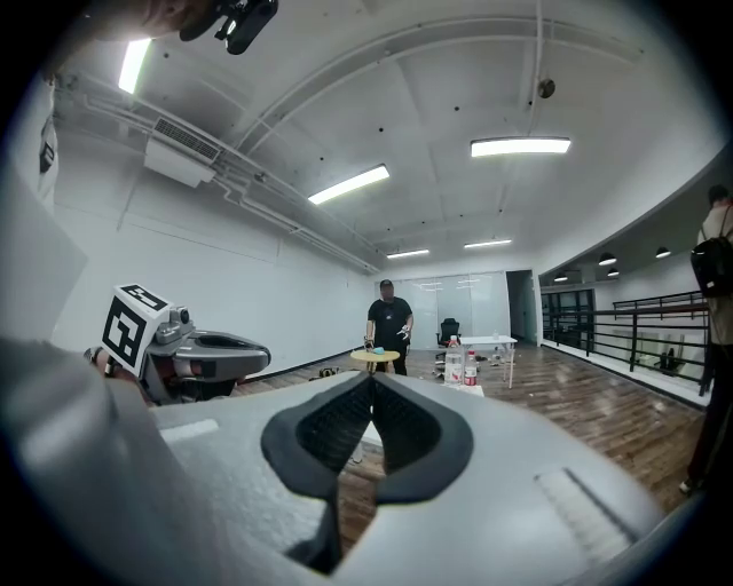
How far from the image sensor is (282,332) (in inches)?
119.08

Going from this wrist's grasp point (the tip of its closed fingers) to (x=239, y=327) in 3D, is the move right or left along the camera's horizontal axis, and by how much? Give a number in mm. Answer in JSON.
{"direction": "left", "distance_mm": 2107}

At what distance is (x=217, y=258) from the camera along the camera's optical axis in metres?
2.06

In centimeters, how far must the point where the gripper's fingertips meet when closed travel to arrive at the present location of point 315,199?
262.6

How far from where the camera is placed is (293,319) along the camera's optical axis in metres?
3.30

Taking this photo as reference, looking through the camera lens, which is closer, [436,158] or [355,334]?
[436,158]

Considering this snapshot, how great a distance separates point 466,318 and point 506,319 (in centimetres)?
121.3

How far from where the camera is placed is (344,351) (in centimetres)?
463.1

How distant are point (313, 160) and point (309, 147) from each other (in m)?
0.29

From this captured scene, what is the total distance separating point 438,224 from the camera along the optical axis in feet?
14.74

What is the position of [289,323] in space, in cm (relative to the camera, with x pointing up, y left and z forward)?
(-65.8, 165.5, 318.7)

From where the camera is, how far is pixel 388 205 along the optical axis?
12.424ft

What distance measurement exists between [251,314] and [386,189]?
347.1 cm

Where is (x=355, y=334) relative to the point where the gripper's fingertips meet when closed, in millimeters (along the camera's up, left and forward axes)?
(-1329, 524, 5107)

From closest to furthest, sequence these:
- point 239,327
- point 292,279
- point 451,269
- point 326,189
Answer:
1. point 326,189
2. point 239,327
3. point 292,279
4. point 451,269

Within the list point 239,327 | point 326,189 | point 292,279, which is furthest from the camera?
point 292,279

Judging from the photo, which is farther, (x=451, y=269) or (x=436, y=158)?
(x=451, y=269)

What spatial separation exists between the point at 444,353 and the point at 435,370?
1.35 m

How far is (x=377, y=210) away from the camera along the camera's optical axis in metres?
4.03

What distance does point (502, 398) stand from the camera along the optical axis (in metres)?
1.72

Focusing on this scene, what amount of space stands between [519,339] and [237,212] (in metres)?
8.11

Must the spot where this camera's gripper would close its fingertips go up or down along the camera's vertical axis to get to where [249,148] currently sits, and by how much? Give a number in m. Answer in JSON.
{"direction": "up", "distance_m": 2.041}

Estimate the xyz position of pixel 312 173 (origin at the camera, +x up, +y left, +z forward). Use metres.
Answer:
(2.106, 1.093, 2.667)

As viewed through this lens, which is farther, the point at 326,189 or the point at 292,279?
the point at 292,279

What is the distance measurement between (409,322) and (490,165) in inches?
123.70

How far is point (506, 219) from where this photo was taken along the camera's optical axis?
3802mm

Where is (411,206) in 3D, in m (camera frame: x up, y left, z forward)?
(2.020, -0.938, 3.873)
